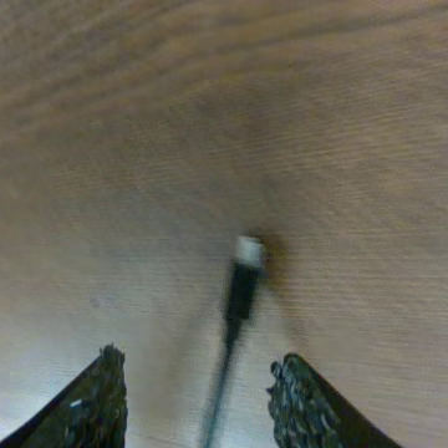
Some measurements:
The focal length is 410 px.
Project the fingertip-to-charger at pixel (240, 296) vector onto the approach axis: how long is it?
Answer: Still 3.3 cm.
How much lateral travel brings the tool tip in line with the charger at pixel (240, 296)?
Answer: 1.1 cm to the right, approximately.
